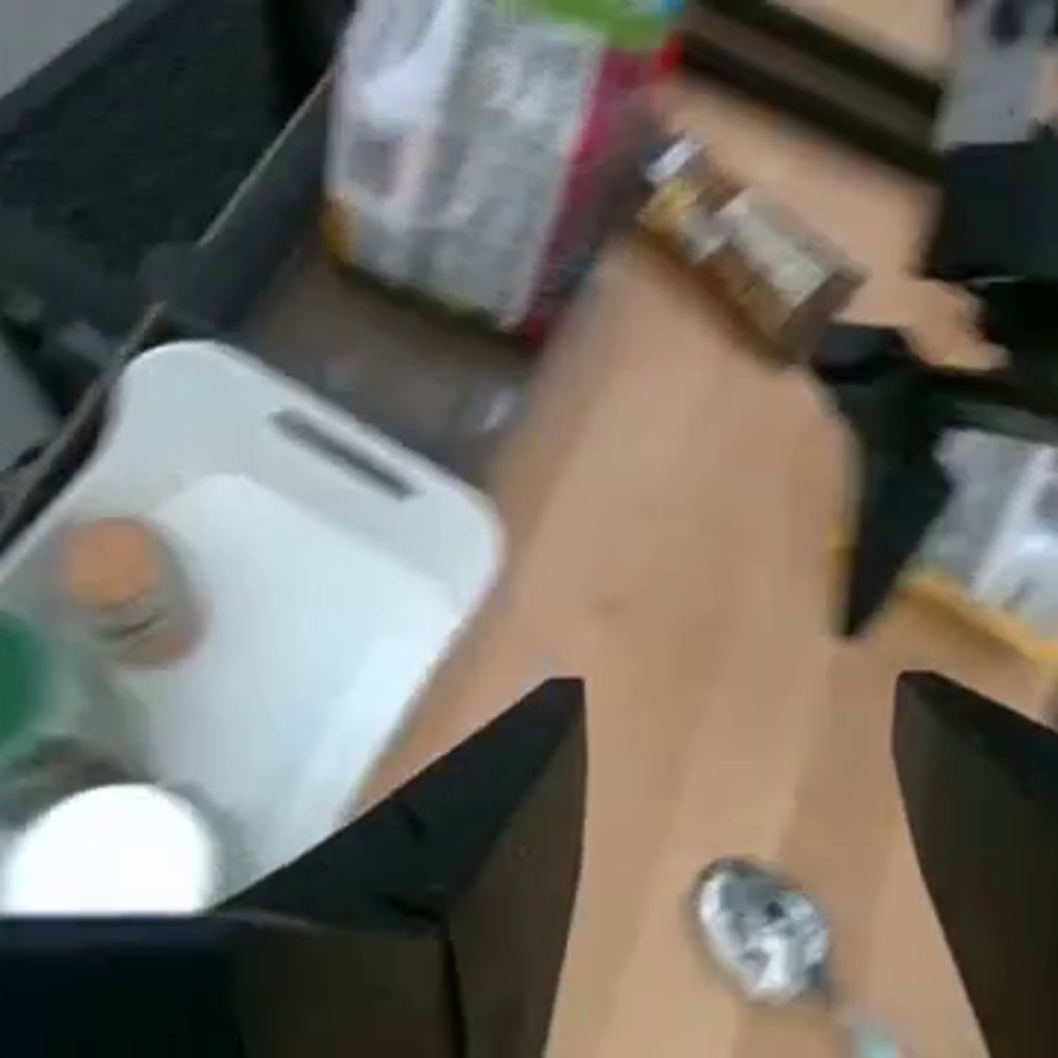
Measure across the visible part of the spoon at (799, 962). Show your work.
True size ≈ 3.7 cm
Edge pixels: (747, 998), (828, 944)
Size in pixels = √((828 - 747)² + (998 - 944)²) = 97 px
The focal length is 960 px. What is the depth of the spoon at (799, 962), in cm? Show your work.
Distance from the camera = focal length × true size / size in pixels = 960 × 3.7 / 97 = 36.6 cm
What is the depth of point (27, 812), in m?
0.28
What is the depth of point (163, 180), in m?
0.74
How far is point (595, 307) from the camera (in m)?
0.46
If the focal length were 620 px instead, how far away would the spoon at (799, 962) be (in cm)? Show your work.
Distance from the camera = focal length × true size / size in pixels = 620 × 3.7 / 97 = 23.6 cm
